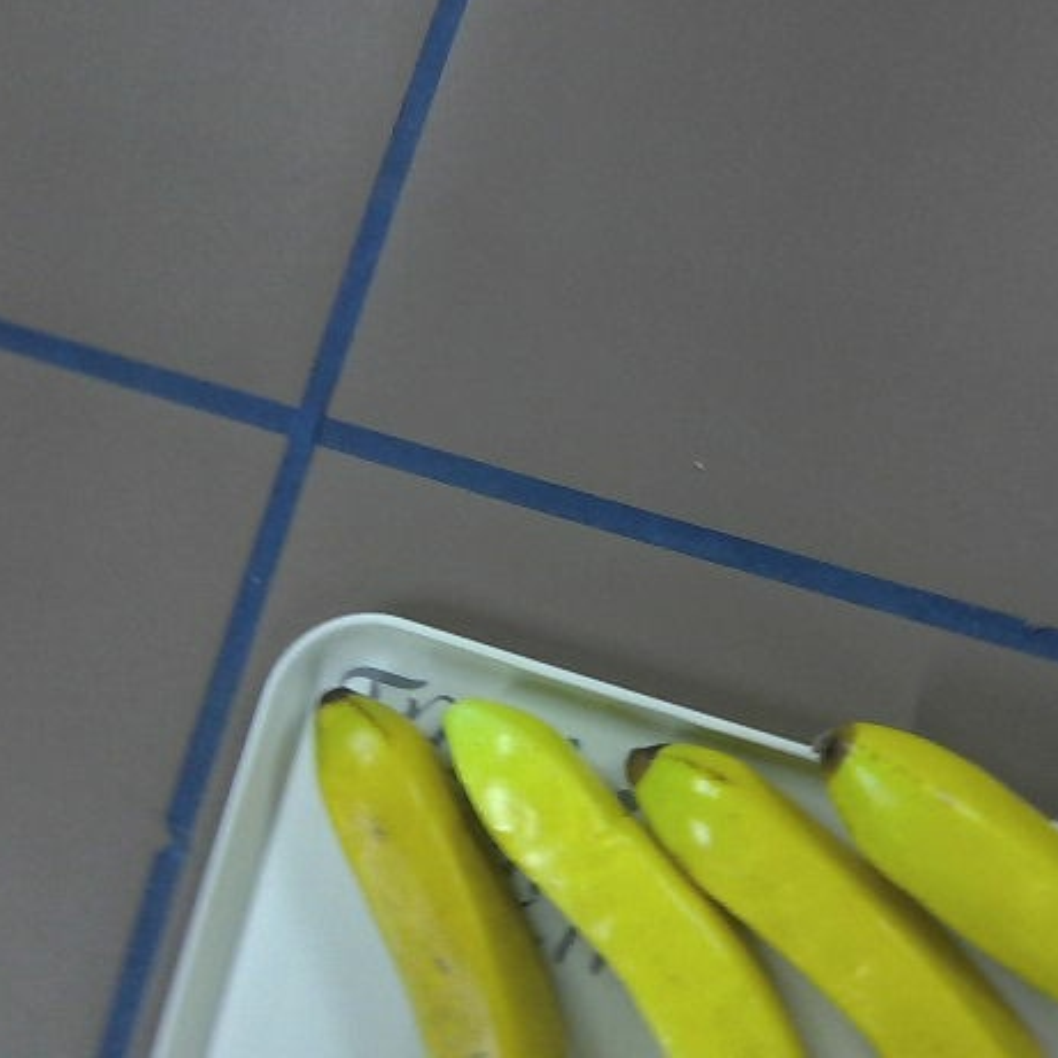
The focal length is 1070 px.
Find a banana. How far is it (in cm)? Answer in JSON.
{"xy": [460, 942], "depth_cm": 28.6}
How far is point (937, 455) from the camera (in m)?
0.329
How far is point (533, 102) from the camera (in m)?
0.360
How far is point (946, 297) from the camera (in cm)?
33.6
